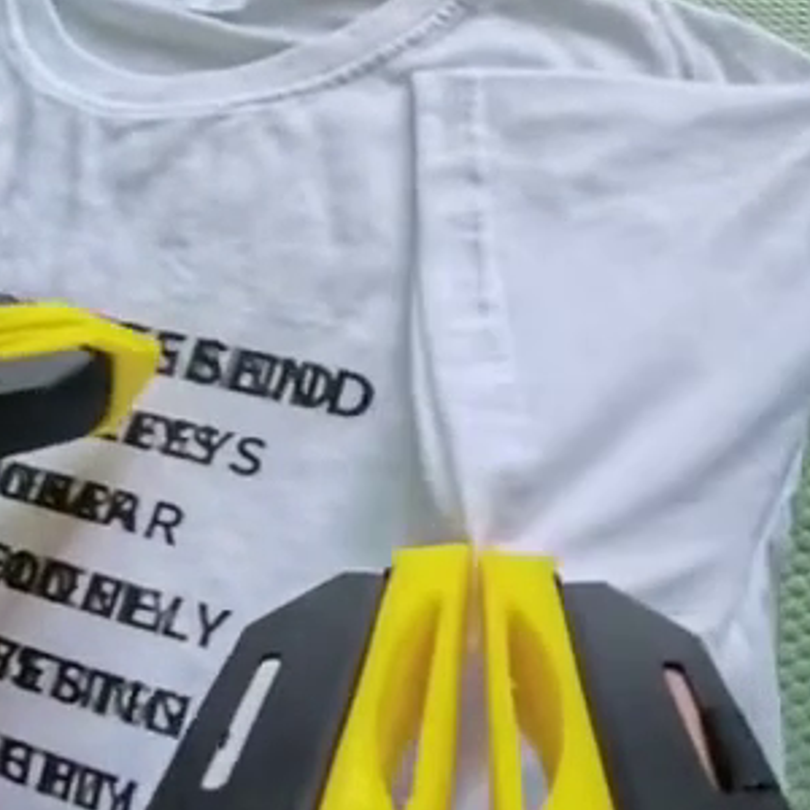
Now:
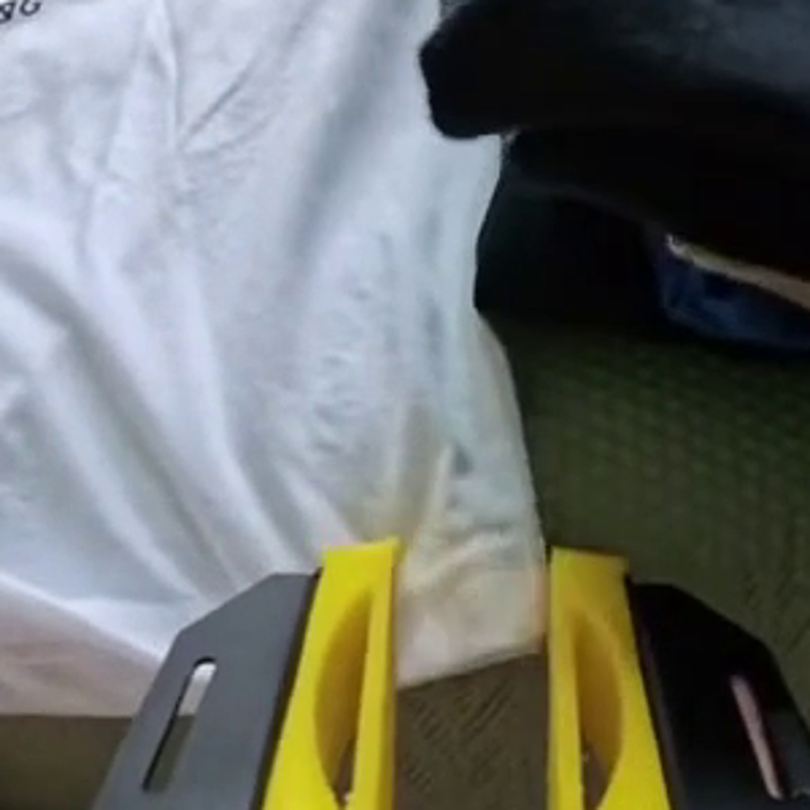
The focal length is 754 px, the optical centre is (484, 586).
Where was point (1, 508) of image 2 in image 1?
out of view
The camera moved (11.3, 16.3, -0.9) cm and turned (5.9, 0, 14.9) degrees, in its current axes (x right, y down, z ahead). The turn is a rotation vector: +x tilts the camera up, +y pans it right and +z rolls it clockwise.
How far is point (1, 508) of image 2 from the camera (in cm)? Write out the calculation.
Match in image 1: out of view, so can't triangulate
Depth ~ 17.1 cm
